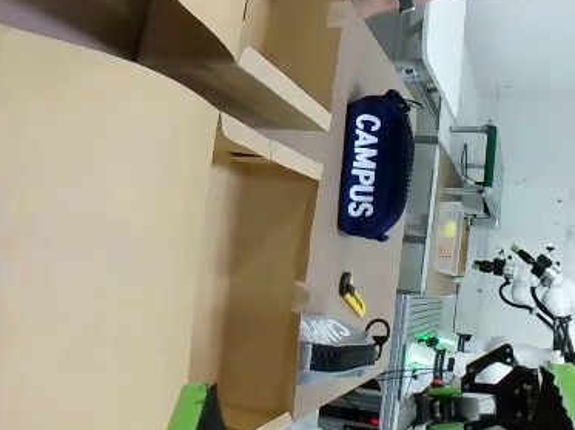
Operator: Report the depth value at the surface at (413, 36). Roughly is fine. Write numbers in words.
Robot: One hundred thirty-five centimetres
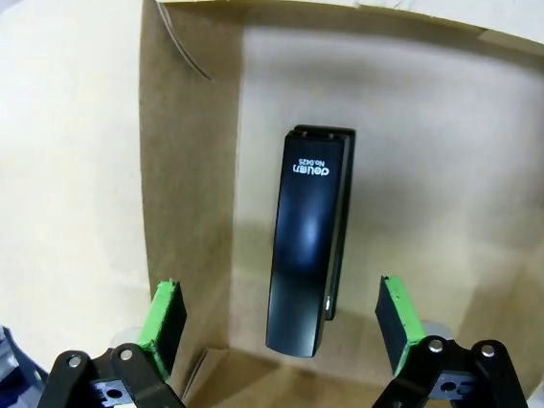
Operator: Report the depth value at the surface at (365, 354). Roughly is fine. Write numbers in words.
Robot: Twenty-two centimetres
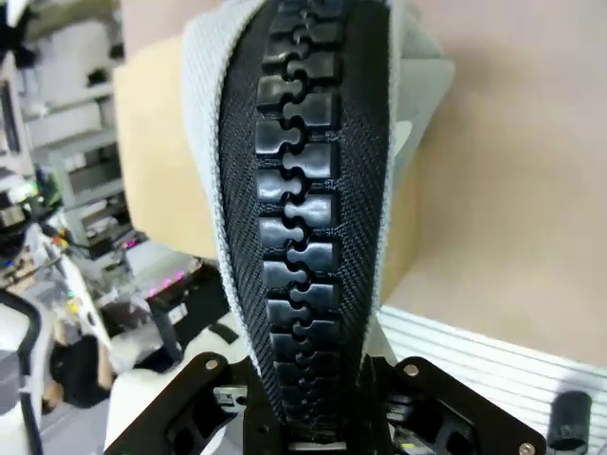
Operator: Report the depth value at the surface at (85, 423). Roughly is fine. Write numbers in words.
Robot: Two hundred sixty-eight centimetres
